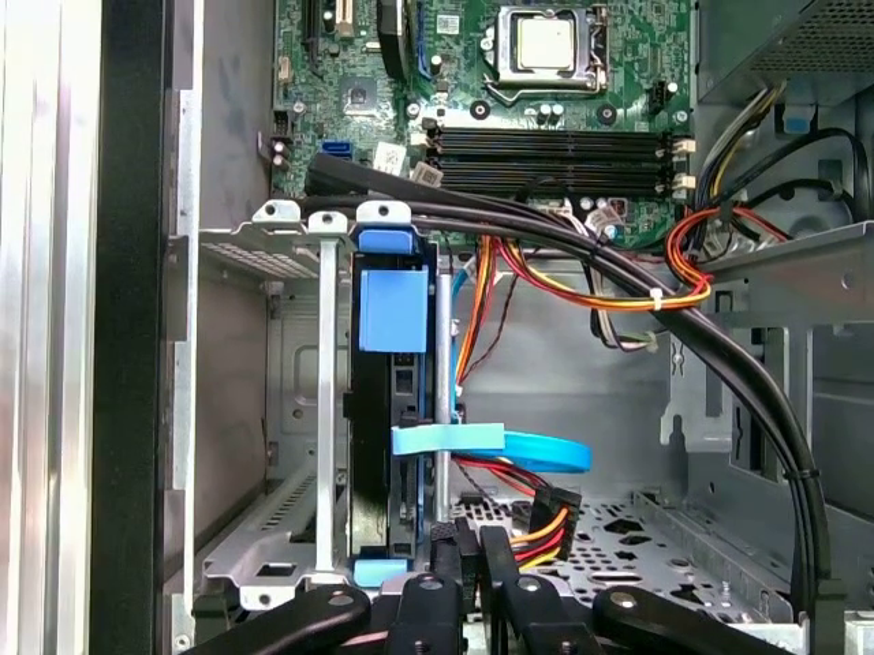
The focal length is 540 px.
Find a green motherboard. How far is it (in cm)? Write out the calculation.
Location: (647, 30)
Opposite edges: (275, 98), (688, 98)
Span in the image = 688 - 275 = 413 px
Actual span ≈ 24.6 cm
Distance from the camera = focal length · actual span / span in the image = 540 · 24.6 / 413 = 32.2 cm
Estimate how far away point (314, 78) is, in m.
0.317
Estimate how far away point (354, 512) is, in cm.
17.6
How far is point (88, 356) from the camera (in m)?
0.155
